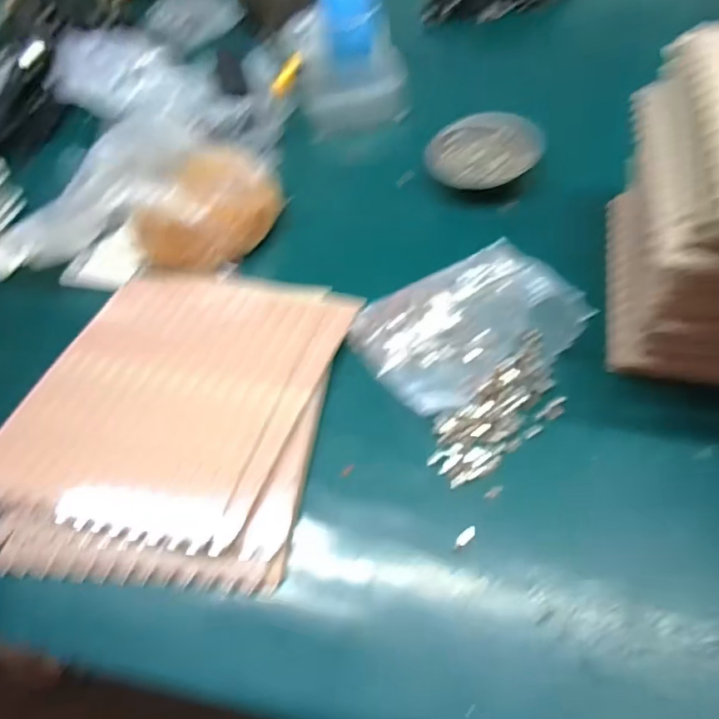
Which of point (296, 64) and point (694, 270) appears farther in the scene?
point (296, 64)

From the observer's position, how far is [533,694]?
0.36m

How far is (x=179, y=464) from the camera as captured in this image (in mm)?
485

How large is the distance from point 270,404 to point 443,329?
18.6cm

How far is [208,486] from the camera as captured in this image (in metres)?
0.47

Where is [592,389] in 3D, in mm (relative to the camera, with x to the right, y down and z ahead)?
(218, 29, 492)

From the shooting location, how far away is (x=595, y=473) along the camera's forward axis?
1.447 feet

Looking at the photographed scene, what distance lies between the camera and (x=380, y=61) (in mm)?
822

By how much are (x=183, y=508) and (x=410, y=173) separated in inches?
18.64

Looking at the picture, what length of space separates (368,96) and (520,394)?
21.74 inches

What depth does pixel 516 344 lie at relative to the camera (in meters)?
0.53

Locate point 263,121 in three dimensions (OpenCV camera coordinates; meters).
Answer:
(-0.130, -0.326, 0.795)

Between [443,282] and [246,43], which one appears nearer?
[443,282]

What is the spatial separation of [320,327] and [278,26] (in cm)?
57.0

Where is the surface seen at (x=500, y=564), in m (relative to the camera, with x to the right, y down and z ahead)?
(0.112, 0.162, 0.411)

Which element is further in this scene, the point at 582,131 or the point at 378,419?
the point at 582,131

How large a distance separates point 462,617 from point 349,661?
0.293 feet

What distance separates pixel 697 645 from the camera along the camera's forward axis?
360mm

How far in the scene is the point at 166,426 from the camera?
20.17 inches

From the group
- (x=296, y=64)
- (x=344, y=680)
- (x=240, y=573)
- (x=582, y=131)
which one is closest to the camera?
(x=344, y=680)

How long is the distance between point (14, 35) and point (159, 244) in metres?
0.55

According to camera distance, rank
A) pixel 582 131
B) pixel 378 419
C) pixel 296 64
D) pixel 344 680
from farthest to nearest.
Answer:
pixel 582 131
pixel 296 64
pixel 378 419
pixel 344 680

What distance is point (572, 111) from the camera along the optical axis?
1108 millimetres
